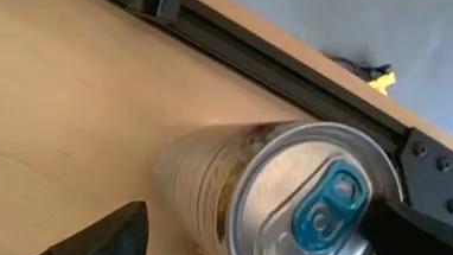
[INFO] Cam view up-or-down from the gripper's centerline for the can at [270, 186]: Up.
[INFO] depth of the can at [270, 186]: 0.10 m.
